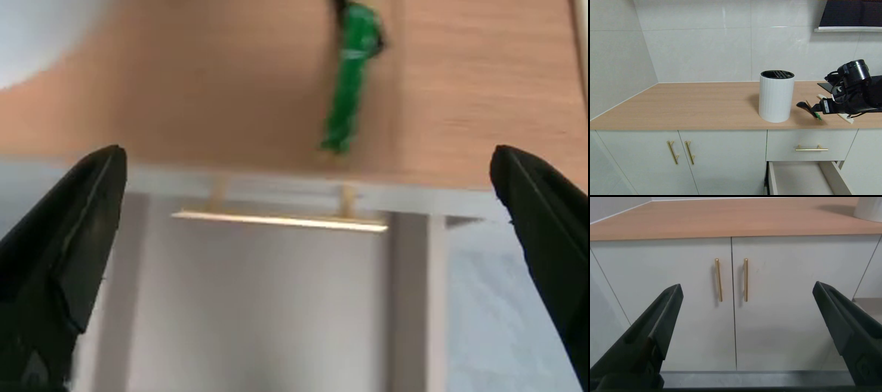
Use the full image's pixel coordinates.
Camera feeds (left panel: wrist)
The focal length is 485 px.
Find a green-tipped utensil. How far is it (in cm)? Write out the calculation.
Position in the image: (349, 85)
Endpoints: (343, 26), (382, 33)
Size in pixels = sqrt((382 - 343)^2 + (33 - 26)^2) = 40 px
Physical size: about 1.8 cm
Distance from the camera = focal length * physical size / size in pixels = 485 * 1.8 / 40 = 21.8 cm
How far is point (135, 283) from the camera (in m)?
0.58
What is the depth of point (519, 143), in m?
0.21
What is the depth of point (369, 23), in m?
0.22
